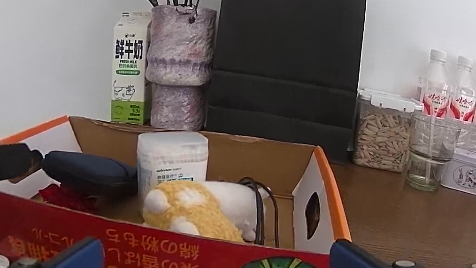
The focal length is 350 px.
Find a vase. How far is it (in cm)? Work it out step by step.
Position in the image: (181, 44)
Endpoints: (178, 86), (184, 6)
Span in the image = sqrt((184 - 178)^2 + (86 - 6)^2) = 80 px
Real span ≈ 14.8 cm
Distance = focal length * real span / span in the image = 350 * 14.8 / 80 = 64.8 cm
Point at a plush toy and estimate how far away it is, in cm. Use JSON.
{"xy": [215, 209], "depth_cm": 27.5}
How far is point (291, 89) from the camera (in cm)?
57.8
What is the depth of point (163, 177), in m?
0.32
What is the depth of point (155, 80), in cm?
64.0
